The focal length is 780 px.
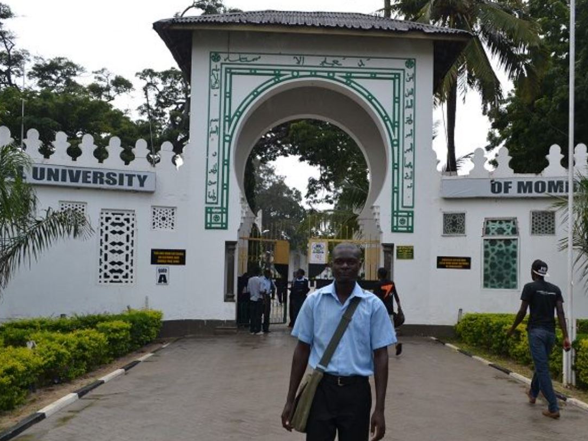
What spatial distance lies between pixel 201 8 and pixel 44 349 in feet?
96.8

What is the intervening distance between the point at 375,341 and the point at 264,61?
49.0ft

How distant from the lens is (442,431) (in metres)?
8.18

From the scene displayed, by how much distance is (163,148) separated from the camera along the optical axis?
18.6m

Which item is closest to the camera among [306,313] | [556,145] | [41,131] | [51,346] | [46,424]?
[306,313]

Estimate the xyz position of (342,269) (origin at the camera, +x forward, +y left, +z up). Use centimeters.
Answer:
(485, -30, -30)

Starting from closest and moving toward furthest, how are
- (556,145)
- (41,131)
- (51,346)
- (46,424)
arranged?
(46,424), (51,346), (556,145), (41,131)

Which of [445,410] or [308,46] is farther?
[308,46]

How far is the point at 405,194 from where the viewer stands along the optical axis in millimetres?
18632

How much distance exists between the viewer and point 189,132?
1831cm

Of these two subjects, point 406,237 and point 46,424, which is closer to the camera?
point 46,424

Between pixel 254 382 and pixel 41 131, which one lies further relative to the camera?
pixel 41 131

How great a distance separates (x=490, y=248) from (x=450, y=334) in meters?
2.23

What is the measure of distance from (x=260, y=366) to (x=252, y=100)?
8001mm

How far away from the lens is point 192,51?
745 inches

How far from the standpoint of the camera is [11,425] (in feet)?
26.5

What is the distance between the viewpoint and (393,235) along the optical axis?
18.5 metres

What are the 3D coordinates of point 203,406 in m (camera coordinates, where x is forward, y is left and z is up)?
(9.44, 1.09, -2.24)

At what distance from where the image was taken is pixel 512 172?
18.2 m

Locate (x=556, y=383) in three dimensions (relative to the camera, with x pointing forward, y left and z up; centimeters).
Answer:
(1143, -387, -240)

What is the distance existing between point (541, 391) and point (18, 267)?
489 inches

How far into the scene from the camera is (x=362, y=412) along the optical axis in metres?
4.76

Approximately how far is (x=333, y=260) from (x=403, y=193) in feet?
45.6
